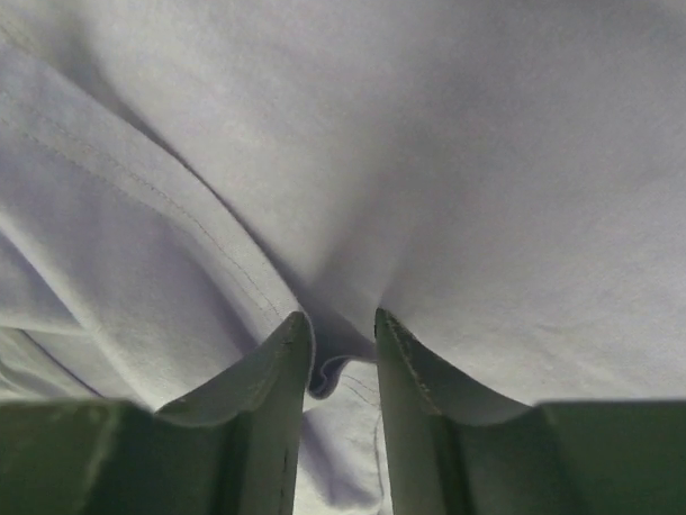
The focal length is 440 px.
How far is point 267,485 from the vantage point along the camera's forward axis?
68mm

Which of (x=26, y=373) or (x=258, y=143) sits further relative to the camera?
(x=26, y=373)

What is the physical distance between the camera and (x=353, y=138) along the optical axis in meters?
0.126

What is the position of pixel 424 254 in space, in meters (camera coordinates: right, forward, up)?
(0.025, 0.136, 0.001)

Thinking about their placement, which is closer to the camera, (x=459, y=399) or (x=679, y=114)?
(x=459, y=399)

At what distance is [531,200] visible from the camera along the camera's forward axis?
0.397ft

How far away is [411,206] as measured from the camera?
13.0 centimetres

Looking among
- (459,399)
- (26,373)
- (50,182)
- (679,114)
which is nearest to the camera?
(459,399)

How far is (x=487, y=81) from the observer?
111mm

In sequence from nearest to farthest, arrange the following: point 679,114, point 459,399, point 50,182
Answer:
1. point 459,399
2. point 679,114
3. point 50,182

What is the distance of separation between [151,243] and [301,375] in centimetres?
6.6

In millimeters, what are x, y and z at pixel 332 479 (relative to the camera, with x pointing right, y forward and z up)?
(-5, 185, -95)

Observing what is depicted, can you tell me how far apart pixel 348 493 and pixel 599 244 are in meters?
0.145

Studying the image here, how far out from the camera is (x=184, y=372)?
0.143m

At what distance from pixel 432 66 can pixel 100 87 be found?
101mm

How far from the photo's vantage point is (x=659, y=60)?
0.100 m

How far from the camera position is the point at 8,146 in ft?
0.386

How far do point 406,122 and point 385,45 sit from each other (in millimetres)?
20

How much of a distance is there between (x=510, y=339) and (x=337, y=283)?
5.9cm

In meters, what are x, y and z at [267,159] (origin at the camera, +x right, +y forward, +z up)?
(-0.023, 0.135, 0.030)

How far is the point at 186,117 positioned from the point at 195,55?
0.060ft

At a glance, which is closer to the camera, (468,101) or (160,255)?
(468,101)

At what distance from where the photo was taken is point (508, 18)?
0.104 m
